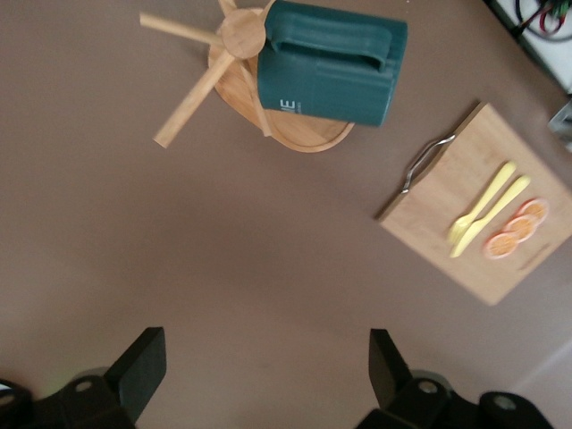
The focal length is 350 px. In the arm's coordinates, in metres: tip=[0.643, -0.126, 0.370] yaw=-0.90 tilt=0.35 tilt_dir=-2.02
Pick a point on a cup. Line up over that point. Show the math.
Cup: at (331, 75)
Going straight down, the gripper lands at: (240, 162)
Error right in the image ≈ 0.061 m
Error up in the image ≈ 0.119 m
Image right, in the arm's axes = (cos(yaw), sin(yaw)) = (cos(-0.90), sin(-0.90)) = (0.622, -0.783)
Image up, in the arm's axes = (-sin(yaw), cos(yaw)) = (0.783, 0.622)
Move = error right * image right + error up * image up = 0.061 * (0.622, -0.783) + 0.119 * (0.783, 0.622) = (0.131, 0.026) m
New position = tip + move = (0.643, -0.126) + (0.131, 0.026) = (0.774, -0.100) m
Distance to move = sqrt(0.131^2 + 0.026^2) = 0.134 m
Lined up before the move (within 0.02 m)? 0.134 >= 0.02, so no
